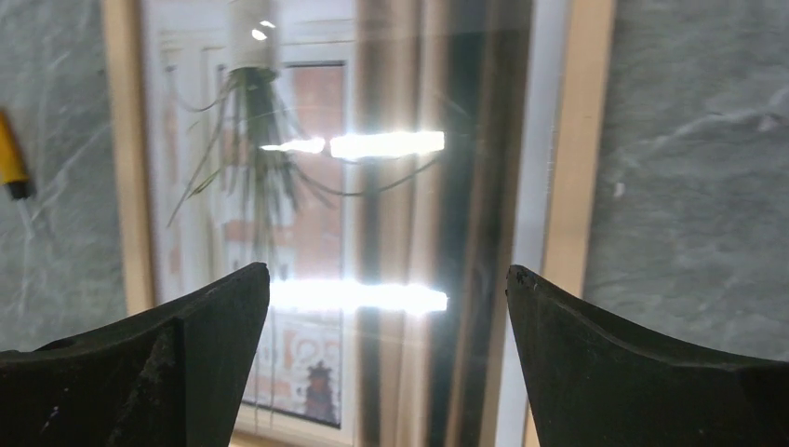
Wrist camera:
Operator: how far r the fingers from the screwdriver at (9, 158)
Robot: 0.414 metres.
